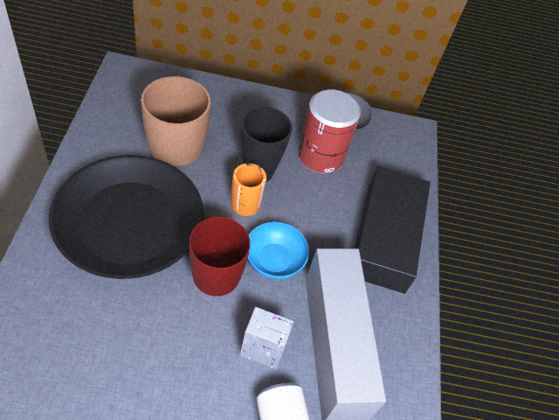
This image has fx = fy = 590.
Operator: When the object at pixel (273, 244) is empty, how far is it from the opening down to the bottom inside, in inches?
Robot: 0.9
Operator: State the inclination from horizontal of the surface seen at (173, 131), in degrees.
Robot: 89
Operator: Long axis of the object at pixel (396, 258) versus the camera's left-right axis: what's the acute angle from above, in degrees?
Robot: 75
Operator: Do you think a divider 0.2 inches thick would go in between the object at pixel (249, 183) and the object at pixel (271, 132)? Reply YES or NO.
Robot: YES
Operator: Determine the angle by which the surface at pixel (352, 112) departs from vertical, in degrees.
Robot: 89
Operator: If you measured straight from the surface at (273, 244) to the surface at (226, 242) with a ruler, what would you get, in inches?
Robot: 2.9
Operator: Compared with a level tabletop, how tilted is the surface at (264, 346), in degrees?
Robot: 90
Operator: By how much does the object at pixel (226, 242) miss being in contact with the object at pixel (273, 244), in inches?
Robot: 0.3
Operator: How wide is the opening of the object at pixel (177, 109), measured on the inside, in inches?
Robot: 3.5
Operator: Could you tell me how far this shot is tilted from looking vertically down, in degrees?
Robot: 36
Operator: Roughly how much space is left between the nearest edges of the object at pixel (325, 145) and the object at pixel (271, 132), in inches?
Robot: 1.3
